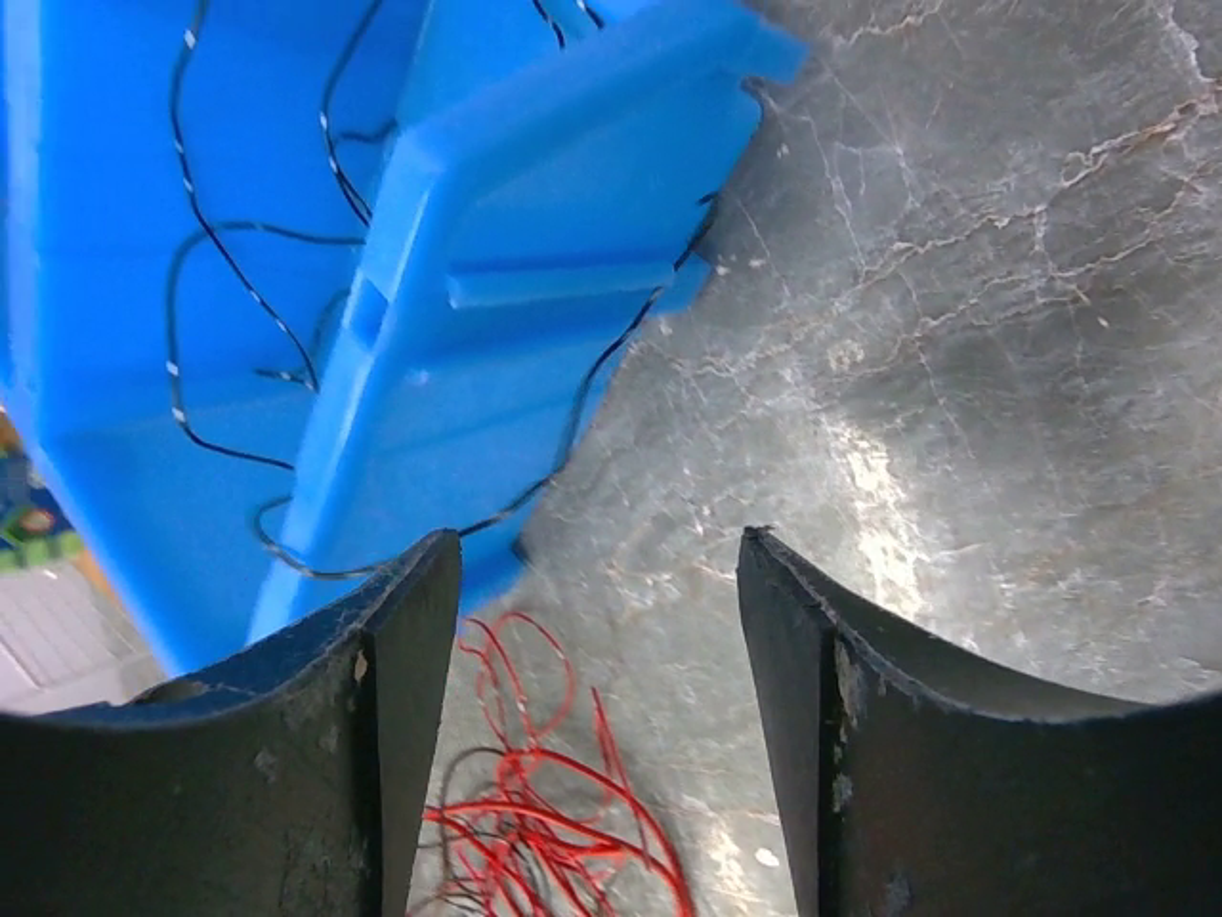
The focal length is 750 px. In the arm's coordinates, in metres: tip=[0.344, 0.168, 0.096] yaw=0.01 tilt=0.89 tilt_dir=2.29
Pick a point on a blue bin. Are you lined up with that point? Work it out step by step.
Blue bin: at (554, 161)
Spot straight below the gripper: (779, 465)
Error right in the image ≈ -0.004 m
Error up in the image ≈ 0.072 m
Image right, in the arm's axes = (cos(yaw), sin(yaw)) = (cos(0.01), sin(0.01)) = (1.000, 0.010)
Image up, in the arm's axes = (-sin(yaw), cos(yaw)) = (-0.010, 1.000)
Move = error right × image right + error up × image up = -0.004 × (1.000, 0.010) + 0.072 × (-0.010, 1.000) = (-0.005, 0.072) m
Target = tip + move = (0.344, 0.168) + (-0.005, 0.072) = (0.339, 0.240) m
Distance to move = √((-0.005)² + 0.072²) = 0.072 m
Lined up (within 0.02 m)? 0.072 ≥ 0.02, so no
